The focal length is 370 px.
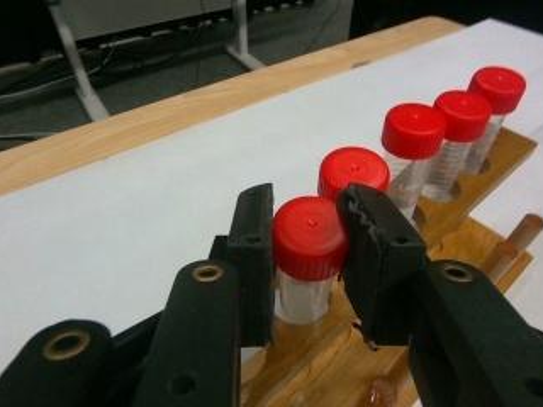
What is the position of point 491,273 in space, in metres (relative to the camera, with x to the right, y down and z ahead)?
(0.103, 0.033, 0.170)

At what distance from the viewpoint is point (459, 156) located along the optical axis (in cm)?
14.7

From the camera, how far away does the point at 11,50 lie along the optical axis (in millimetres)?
1692

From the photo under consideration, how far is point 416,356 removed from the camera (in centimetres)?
7.2

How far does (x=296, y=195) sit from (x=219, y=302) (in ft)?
0.759

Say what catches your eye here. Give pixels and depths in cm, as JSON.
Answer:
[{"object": "end tube", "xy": [309, 238], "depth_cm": 8.4}, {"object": "wooden rack", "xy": [501, 153], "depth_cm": 19.2}]

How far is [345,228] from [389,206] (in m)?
0.011

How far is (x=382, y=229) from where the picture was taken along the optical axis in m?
0.074

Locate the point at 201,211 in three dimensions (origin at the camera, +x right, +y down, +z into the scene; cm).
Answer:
(-5.3, 0.6, 27.8)

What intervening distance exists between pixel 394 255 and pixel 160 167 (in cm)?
27.2

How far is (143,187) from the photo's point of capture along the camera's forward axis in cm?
29.6

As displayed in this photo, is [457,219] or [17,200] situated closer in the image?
[457,219]

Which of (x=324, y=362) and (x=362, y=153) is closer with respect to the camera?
(x=362, y=153)

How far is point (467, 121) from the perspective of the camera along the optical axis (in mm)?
133

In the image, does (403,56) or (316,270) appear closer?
(316,270)

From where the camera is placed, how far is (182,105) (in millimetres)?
421

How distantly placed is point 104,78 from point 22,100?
34.7cm

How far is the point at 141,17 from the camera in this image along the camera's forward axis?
154.3cm
